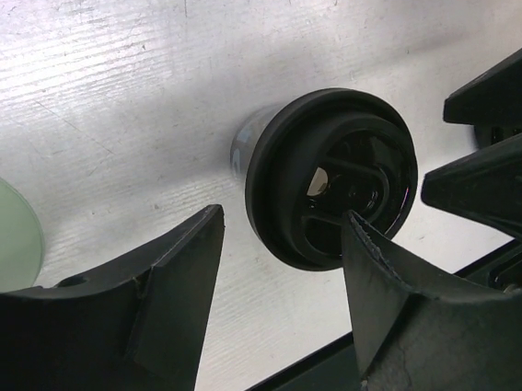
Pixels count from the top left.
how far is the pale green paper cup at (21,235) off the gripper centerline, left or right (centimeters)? Left 15 centimetres.
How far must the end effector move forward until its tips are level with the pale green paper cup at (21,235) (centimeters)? Approx. 2 centimetres.
